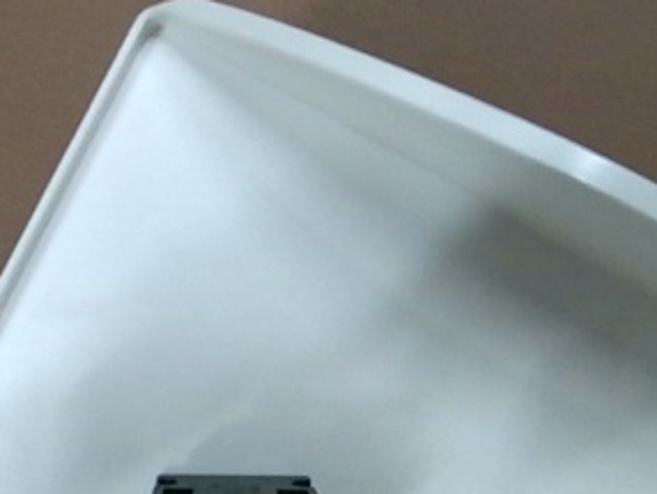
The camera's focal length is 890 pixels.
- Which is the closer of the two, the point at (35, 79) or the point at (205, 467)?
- The point at (205, 467).
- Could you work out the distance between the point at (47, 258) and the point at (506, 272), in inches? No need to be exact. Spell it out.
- Four inches.
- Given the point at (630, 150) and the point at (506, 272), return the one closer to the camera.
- The point at (506, 272).
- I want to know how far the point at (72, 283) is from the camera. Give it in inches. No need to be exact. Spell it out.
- Seven inches.
